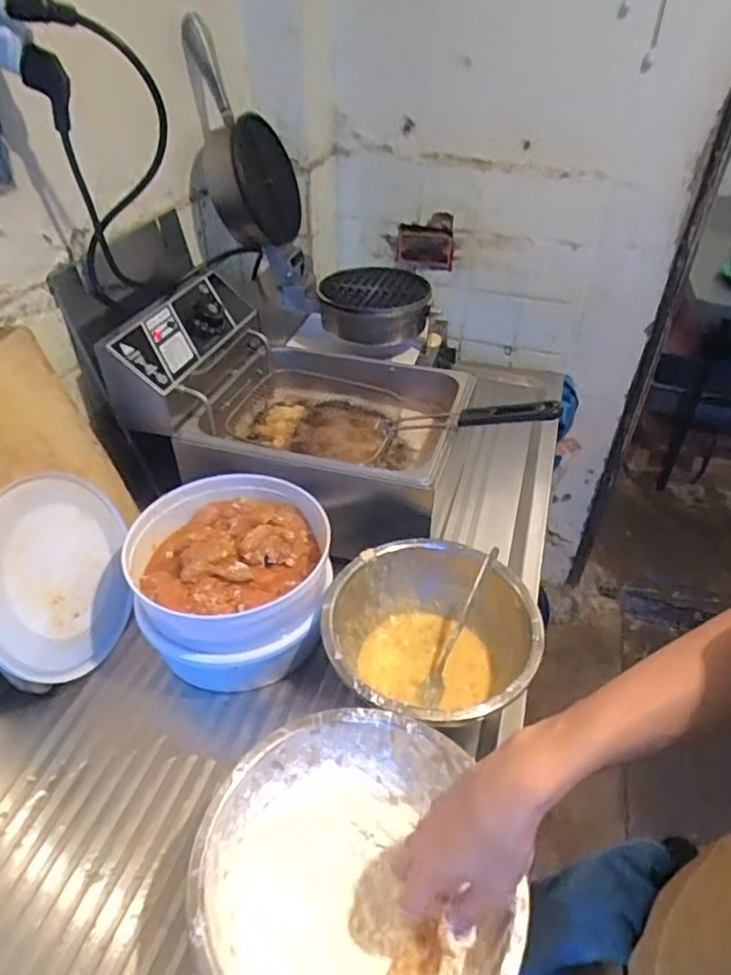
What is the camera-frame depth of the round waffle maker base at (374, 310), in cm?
99.5
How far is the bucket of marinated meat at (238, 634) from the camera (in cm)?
67.7
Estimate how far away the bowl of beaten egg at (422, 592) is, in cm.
63.4
